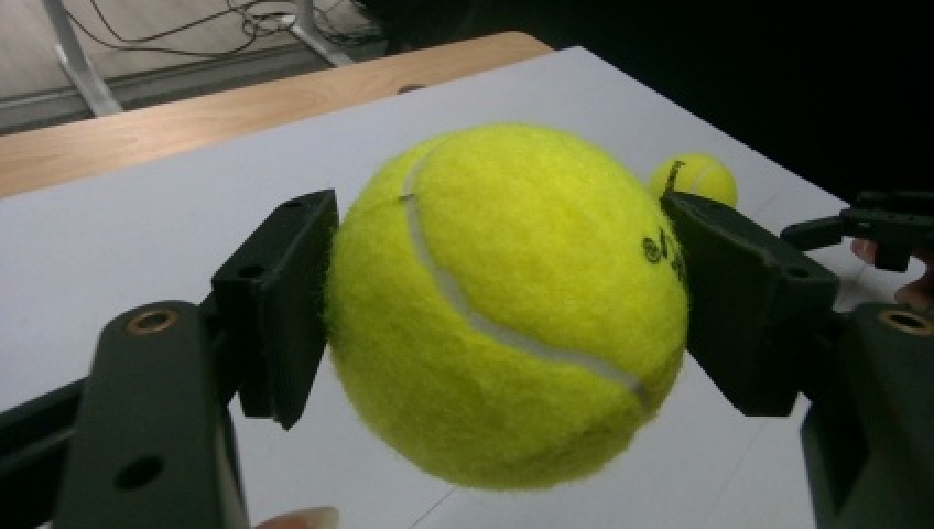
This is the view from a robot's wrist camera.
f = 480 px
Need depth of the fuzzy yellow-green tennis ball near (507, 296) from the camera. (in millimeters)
59 millimeters from the camera.
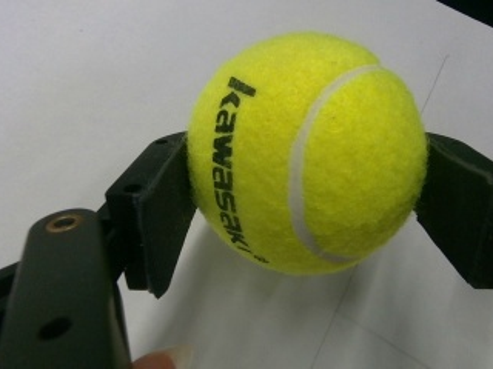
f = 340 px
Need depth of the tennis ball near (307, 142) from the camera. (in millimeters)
64 millimeters from the camera.
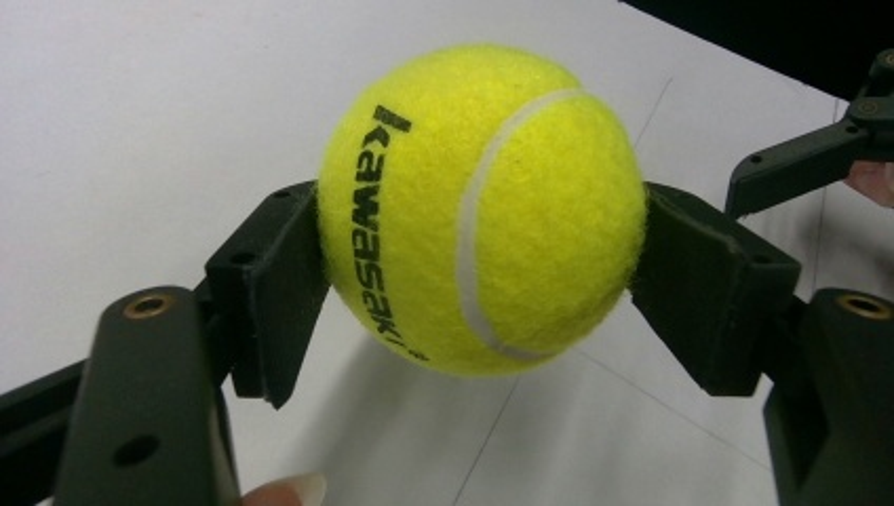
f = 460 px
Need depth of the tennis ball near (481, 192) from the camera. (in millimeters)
64 millimeters from the camera.
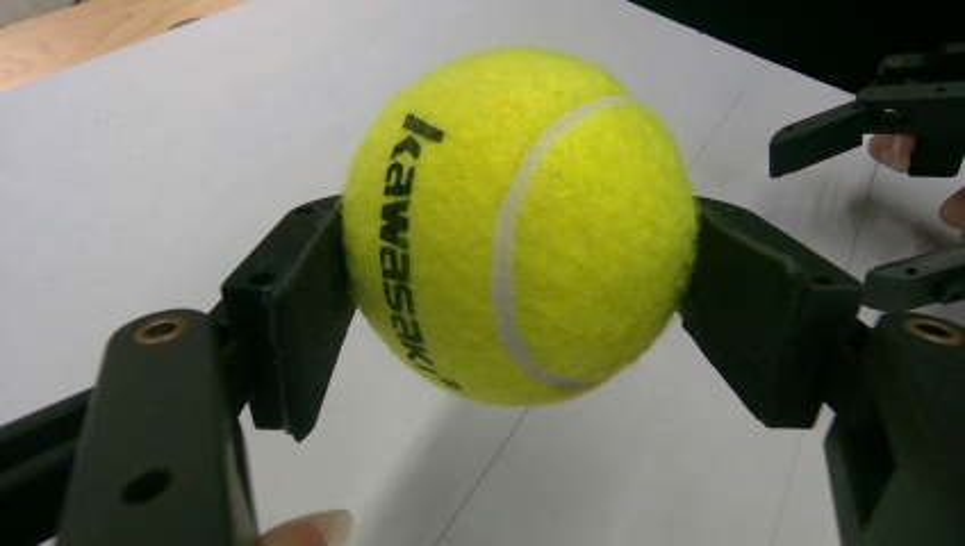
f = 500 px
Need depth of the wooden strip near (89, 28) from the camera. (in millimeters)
325 millimeters from the camera.
